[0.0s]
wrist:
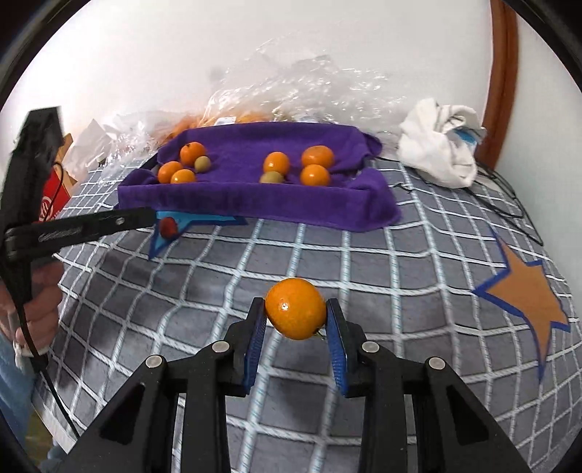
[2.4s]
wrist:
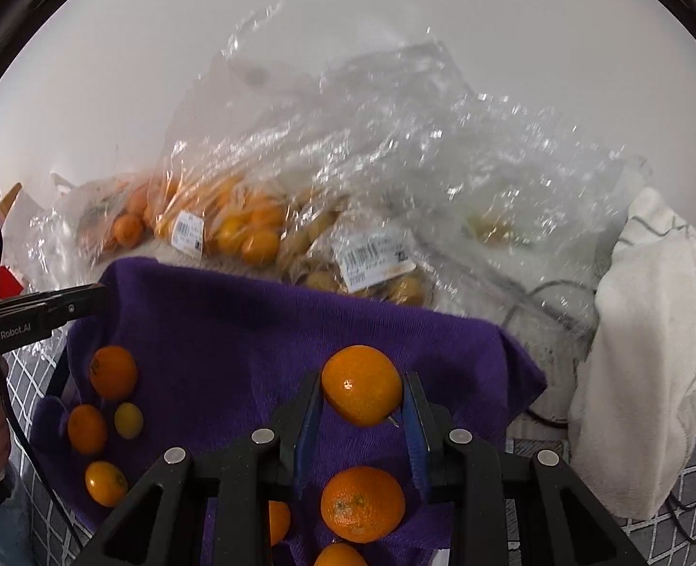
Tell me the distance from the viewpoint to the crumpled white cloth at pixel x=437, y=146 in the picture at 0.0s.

Approximately 9.2 inches.

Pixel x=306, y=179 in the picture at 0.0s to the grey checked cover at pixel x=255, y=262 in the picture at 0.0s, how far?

Approximately 4.3 inches.

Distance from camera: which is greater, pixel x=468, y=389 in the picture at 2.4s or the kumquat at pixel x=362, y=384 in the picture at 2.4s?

Pixel x=468, y=389 in the picture at 2.4s.

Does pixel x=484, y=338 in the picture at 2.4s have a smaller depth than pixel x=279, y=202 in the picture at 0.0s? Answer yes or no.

Yes.

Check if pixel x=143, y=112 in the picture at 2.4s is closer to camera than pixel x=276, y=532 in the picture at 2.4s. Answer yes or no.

No.

